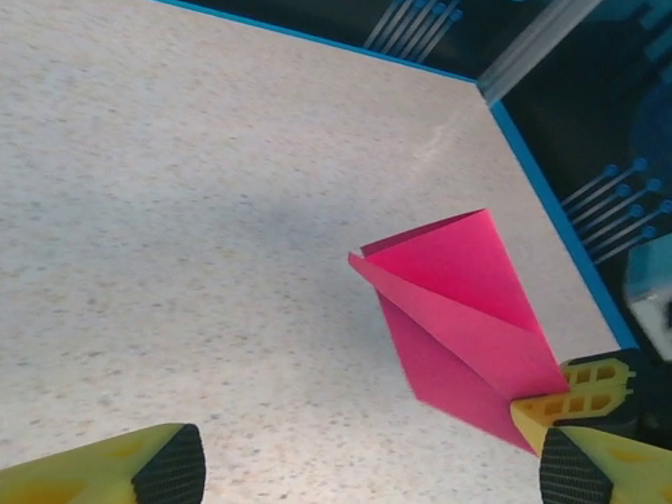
Q1. camera to the plane at x=452, y=314 distance pls
(in metres) Leave out the unit.
A1. 0.259

Q2. Let me check the distance from pixel x=657, y=74 to pixel x=238, y=131. (in metres) Leave out the unit.
A2. 0.603

Q3. At what distance from the camera does pixel x=12, y=161 appear in metres? Leave out the unit.
A3. 0.397

Q4. between pixel x=657, y=74 and pixel x=238, y=131 which is further from camera
A4. pixel x=657, y=74

Q5. Figure out the depth difference between pixel x=214, y=195 and the closer pixel x=7, y=270
(in metres) Leave out the unit.
A5. 0.120

